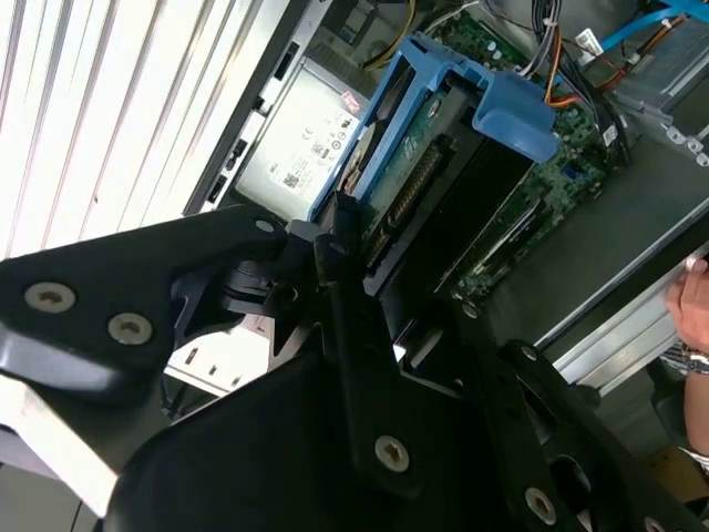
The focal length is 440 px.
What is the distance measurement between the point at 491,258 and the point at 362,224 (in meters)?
0.35

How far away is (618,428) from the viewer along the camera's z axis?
6.268 feet

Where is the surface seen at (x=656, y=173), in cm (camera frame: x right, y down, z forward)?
(29.1, -8.6, 41.5)

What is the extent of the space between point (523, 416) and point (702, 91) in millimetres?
351

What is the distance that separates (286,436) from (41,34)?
555 mm

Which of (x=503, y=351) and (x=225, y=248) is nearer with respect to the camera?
(x=225, y=248)

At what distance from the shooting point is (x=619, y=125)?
39.9 cm

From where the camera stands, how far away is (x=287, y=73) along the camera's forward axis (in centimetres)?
29.9

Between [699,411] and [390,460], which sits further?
[699,411]

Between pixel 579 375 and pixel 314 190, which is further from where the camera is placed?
pixel 579 375

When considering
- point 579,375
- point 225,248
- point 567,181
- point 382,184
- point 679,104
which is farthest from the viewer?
point 579,375

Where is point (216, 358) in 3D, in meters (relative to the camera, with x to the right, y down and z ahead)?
(-0.210, 0.146, 0.677)

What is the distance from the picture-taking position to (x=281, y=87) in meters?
0.30

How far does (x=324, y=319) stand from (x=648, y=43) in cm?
41.8

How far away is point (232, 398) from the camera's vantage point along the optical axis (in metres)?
0.07

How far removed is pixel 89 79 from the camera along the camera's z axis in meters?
0.47

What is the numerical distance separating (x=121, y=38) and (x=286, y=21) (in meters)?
0.27

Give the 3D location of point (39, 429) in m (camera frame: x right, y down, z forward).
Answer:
(-0.046, 0.024, 0.064)

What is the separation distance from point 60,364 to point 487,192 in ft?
0.32

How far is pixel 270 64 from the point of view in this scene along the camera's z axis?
0.969ft

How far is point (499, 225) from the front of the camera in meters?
0.46

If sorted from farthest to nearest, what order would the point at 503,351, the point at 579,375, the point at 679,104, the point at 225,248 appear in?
the point at 579,375 → the point at 679,104 → the point at 503,351 → the point at 225,248

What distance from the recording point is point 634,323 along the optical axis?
610 mm
